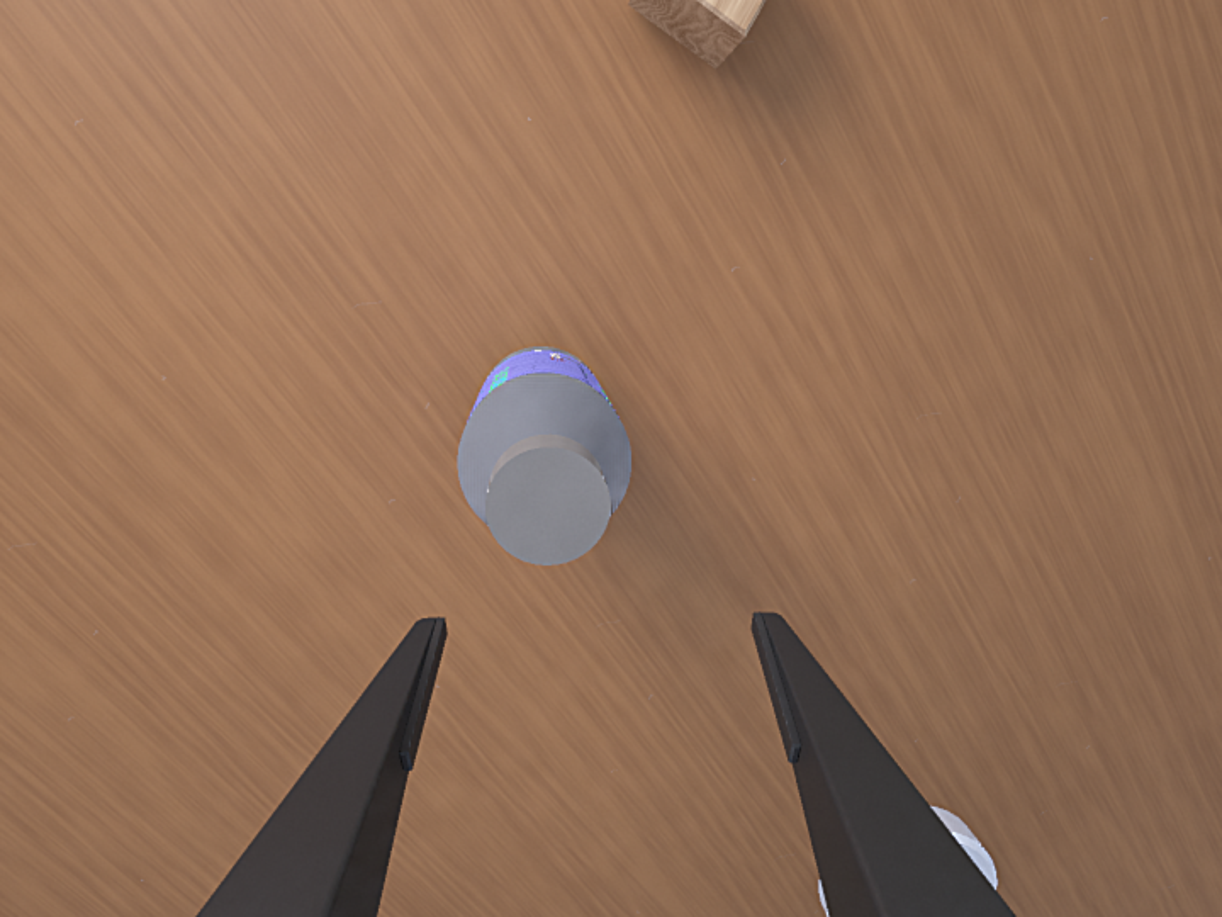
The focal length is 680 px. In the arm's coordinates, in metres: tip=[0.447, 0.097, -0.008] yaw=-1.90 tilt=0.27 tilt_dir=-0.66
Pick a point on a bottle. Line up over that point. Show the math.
Bottle: at (547, 462)
Where the gripper would land: (583, 536)
Gap right in the picture ≈ -0.010 m
Gap up in the picture ≈ 0.033 m
Picture right, in the arm's axes = (cos(yaw), sin(yaw)) = (cos(-1.90), sin(-1.90)) = (-0.323, -0.946)
Picture up, in the arm's axes = (-sin(yaw), cos(yaw)) = (0.946, -0.323)
Move = gap right × picture right + gap up × picture up = -0.010 × (-0.323, -0.946) + 0.033 × (0.946, -0.323) = (0.034, -0.001) m
Target = tip + move = (0.447, 0.097) + (0.034, -0.001) = (0.481, 0.096) m
Distance to move = √(0.034² + (-0.001)²) = 0.034 m
Lined up to begin with (within 0.02 m)? 0.034 ≥ 0.02, so no
